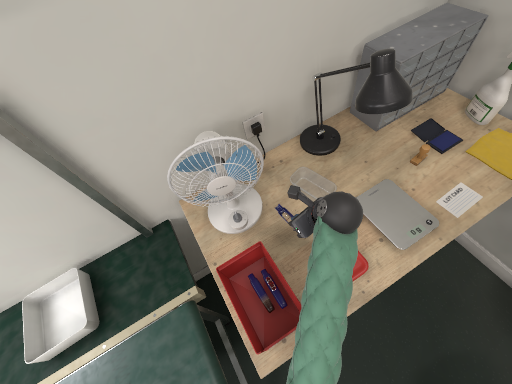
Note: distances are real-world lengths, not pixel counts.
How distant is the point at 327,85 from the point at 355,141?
0.254 meters

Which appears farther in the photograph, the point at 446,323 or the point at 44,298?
the point at 446,323

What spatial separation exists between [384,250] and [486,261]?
3.766ft

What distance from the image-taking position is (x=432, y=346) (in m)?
1.253

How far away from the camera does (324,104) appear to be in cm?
102.0

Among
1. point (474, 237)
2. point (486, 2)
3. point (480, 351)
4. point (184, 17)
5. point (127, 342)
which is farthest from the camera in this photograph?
point (474, 237)

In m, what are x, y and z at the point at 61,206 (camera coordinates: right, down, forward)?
(-0.590, 0.044, 0.731)

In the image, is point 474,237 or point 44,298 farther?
point 474,237

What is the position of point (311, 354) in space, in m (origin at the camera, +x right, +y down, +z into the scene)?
(0.095, 0.278, 0.411)

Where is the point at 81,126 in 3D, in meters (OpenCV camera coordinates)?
(-0.437, -0.164, 0.603)

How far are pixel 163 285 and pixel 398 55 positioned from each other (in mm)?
1121

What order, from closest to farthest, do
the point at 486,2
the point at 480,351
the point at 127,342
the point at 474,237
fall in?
the point at 127,342
the point at 486,2
the point at 480,351
the point at 474,237

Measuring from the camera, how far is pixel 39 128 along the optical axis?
22.06 inches

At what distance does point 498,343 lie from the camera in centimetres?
122.1

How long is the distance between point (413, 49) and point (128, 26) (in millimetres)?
842

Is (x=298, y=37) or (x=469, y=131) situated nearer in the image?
(x=298, y=37)

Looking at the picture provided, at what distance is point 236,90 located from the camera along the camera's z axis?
0.755 m

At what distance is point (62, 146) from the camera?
2.011ft

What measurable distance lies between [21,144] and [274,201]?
71.2 cm

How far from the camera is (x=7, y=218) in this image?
67.2 centimetres

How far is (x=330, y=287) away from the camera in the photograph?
0.424 m

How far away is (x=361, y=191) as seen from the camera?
2.874 ft

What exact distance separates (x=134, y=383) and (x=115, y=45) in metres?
0.922
